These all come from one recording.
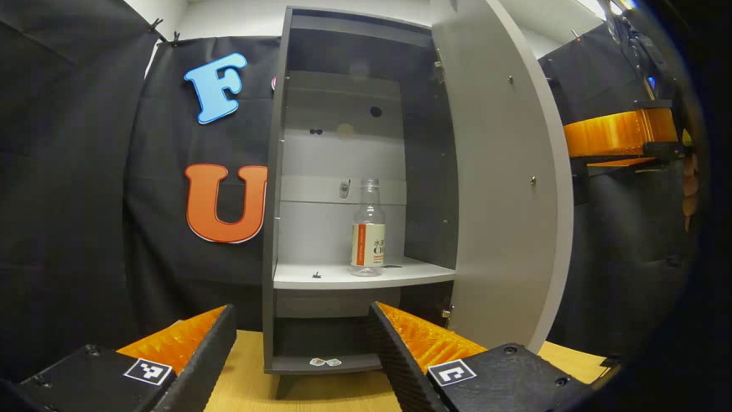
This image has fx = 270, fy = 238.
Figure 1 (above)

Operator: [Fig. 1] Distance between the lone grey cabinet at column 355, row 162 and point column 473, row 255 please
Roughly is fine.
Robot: about 41 centimeters
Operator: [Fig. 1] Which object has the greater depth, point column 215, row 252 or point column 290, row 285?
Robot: point column 215, row 252
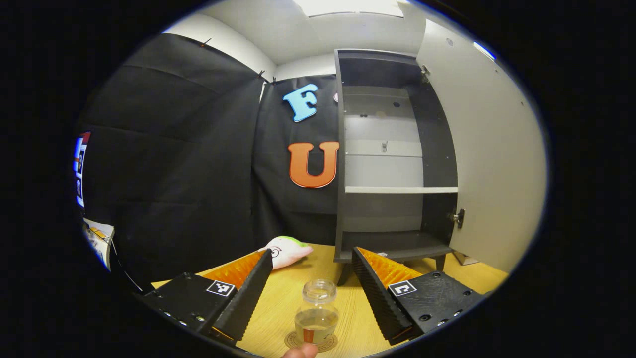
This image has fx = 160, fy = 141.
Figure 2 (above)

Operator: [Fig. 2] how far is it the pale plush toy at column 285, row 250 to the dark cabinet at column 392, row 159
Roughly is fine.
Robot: about 58 centimeters
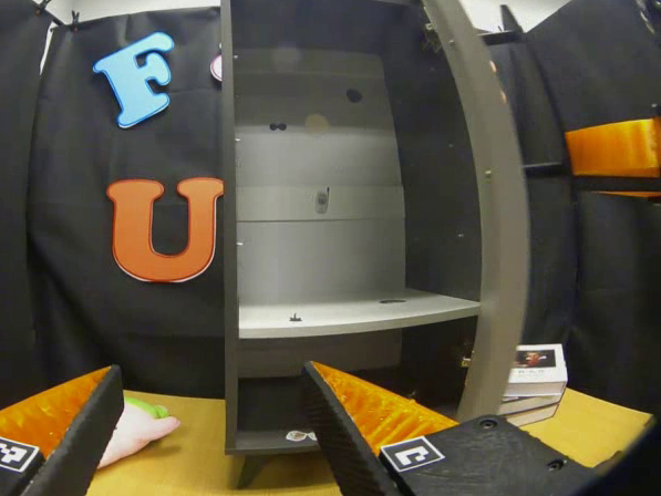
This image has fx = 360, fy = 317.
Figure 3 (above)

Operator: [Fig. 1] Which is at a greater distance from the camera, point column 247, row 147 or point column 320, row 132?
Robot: point column 247, row 147
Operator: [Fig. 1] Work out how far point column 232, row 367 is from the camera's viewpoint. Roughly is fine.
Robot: about 51 centimeters
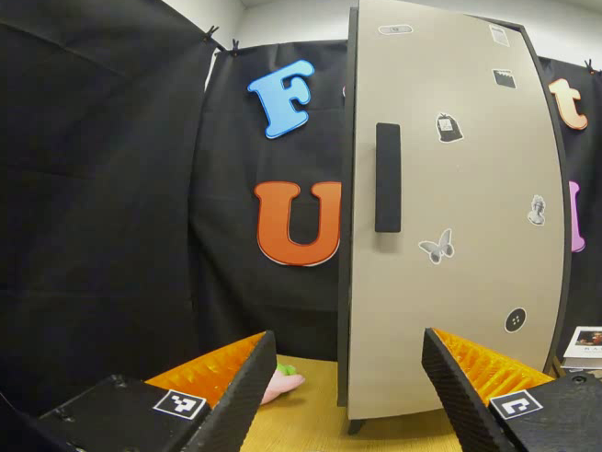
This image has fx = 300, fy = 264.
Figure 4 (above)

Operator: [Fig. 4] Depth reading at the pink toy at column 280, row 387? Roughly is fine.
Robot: about 56 centimeters
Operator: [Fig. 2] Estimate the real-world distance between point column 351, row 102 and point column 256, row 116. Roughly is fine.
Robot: about 67 centimeters
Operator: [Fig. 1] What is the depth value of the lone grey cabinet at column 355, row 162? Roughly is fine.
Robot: about 70 centimeters
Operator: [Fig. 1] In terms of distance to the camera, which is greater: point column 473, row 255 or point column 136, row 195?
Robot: point column 136, row 195
